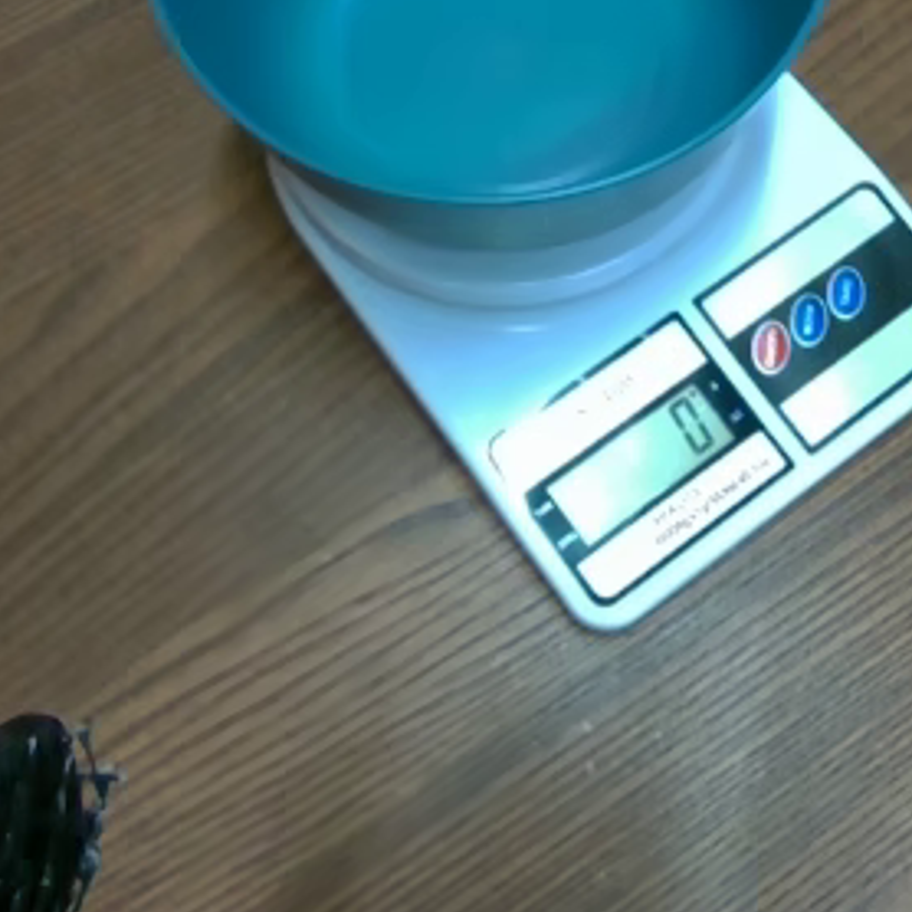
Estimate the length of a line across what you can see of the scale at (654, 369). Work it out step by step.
Real span ≈ 14.9 cm
Edges: (428, 410), (831, 122)
Span in pixels = sqrt((831 - 428)^2 + (410 - 122)^2) = 495 px
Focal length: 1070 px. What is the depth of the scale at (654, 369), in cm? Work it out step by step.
Distance from the camera = focal length * real span / span in pixels = 1070 * 14.9 / 495 = 32.2 cm
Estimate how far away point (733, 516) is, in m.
0.29
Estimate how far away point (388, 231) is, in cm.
26.5
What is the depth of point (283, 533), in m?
0.31
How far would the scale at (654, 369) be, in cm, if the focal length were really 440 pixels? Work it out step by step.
Distance from the camera = focal length * real span / span in pixels = 440 * 14.9 / 495 = 13.2 cm
